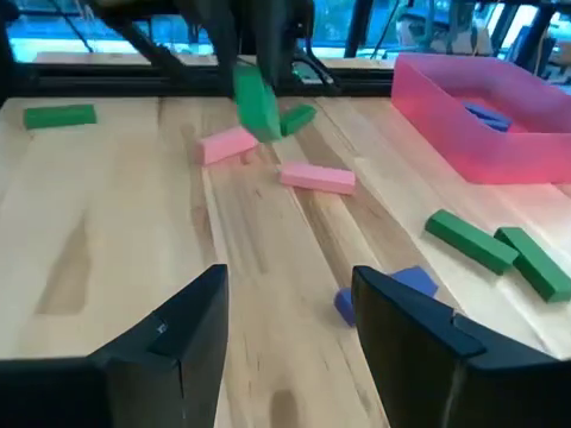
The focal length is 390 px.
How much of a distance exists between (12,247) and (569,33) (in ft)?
15.036

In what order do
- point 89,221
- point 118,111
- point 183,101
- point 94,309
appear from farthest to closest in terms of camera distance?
point 183,101
point 118,111
point 89,221
point 94,309

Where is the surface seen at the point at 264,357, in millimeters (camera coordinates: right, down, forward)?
(-13, 90, 244)

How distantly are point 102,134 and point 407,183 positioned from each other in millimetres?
343

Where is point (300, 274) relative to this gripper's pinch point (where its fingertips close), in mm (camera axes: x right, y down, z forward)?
(7, 28, 194)

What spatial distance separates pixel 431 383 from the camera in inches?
2.75

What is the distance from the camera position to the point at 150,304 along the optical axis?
0.860ft

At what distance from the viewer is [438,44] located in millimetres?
3225

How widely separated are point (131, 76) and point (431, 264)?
45.0 cm

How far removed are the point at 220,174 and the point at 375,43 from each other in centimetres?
344.2

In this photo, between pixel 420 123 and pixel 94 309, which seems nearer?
pixel 94 309

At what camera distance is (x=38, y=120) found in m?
0.418

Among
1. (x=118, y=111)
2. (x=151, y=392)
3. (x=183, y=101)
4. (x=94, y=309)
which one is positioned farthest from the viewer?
(x=183, y=101)

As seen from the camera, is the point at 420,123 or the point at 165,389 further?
the point at 420,123

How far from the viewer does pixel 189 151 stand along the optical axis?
16.68 inches

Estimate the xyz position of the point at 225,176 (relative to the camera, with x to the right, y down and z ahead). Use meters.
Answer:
(-0.062, -0.038, 0.395)

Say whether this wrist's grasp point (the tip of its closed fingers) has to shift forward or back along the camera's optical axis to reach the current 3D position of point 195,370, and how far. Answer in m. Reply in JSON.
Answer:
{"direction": "back", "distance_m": 0.042}

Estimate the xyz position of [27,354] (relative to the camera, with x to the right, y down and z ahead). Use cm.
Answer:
(-15.4, 8.4, 22.2)

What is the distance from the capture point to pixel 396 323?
0.267 ft

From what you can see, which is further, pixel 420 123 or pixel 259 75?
pixel 420 123

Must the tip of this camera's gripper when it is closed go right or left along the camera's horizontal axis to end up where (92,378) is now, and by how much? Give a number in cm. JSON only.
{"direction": "left", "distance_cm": 2.2}

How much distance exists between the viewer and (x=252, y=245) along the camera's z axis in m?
0.321

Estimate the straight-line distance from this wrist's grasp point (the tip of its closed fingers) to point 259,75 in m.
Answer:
0.123

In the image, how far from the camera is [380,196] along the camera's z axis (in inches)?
15.79

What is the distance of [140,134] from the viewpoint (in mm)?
438

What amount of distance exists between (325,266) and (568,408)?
0.270 metres

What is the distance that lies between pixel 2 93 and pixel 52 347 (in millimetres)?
387
